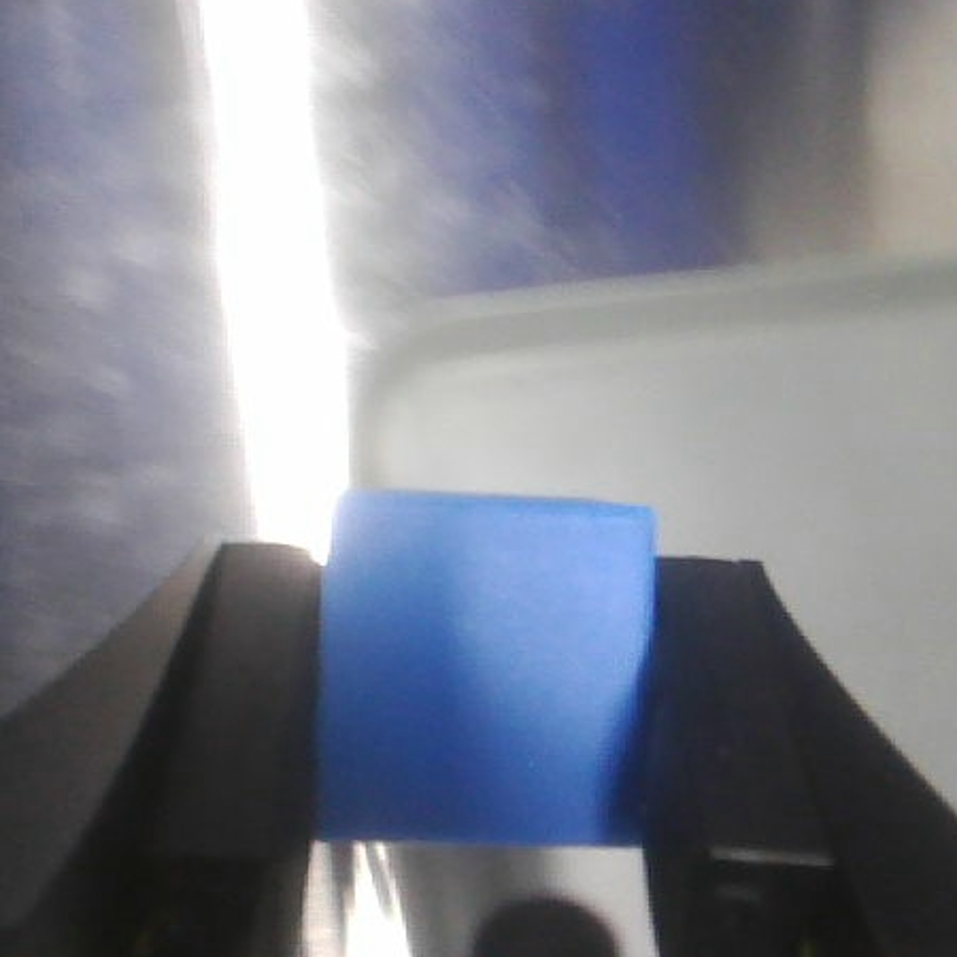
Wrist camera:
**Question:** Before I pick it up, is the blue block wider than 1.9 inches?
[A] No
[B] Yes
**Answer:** [A]

